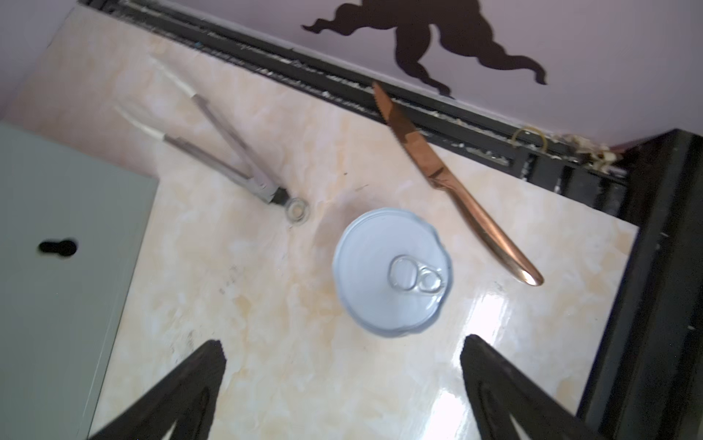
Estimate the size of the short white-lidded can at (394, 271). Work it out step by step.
True size ≈ 7.4 cm
Edges: (335, 281), (451, 262)
Apparent size = √((451 − 335)² + (281 − 262)²) = 118 px
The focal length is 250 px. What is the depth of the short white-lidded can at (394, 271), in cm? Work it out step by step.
Depth = focal length × true size / apparent size = 250 × 7.4 / 118 = 15.7 cm
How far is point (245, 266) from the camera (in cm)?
23.8
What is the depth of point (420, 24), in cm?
22.2
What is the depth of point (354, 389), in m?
0.202
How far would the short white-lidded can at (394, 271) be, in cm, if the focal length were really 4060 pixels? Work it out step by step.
Depth = focal length × true size / apparent size = 4060 × 7.4 / 118 = 254.6 cm
